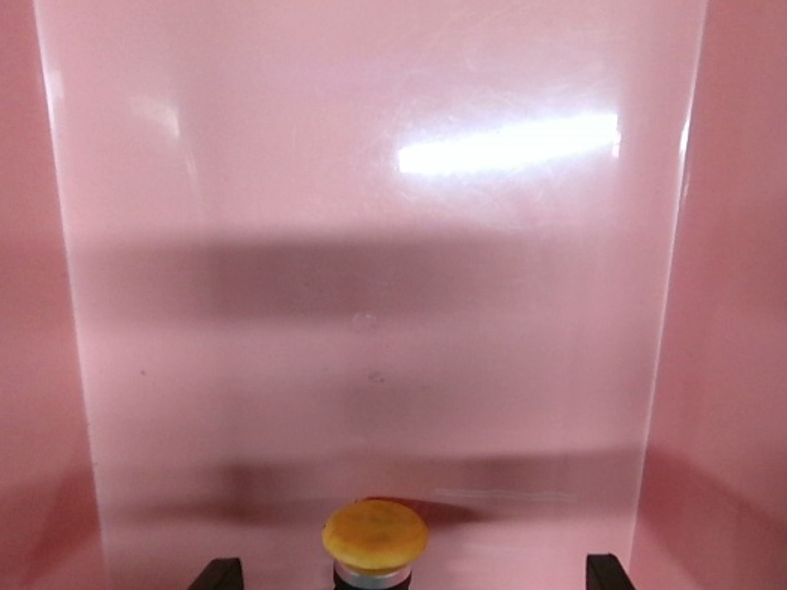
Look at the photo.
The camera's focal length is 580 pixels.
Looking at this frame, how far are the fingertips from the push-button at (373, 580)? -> About 50 mm.
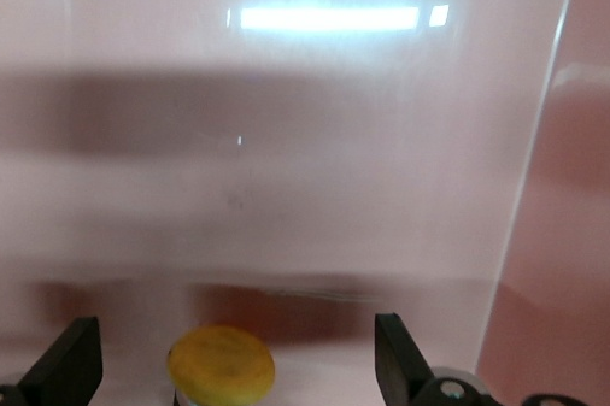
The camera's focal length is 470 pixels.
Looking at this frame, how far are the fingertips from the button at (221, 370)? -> About 16 mm.
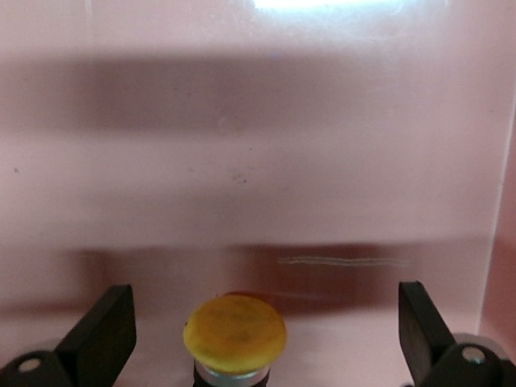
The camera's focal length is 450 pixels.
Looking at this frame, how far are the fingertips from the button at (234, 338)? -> About 21 mm.
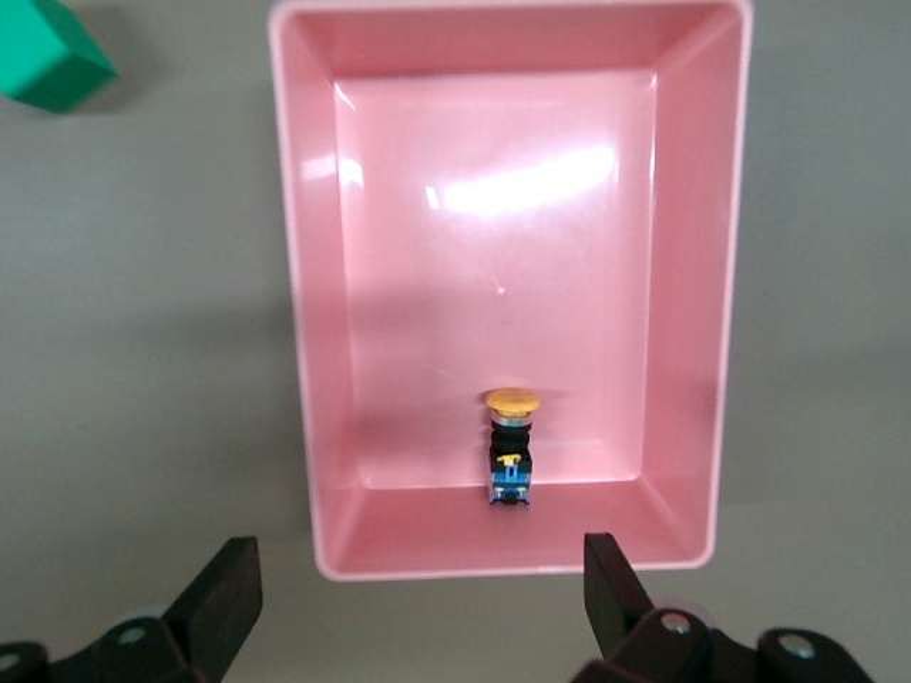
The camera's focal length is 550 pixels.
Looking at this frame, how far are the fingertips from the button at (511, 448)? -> About 234 mm.
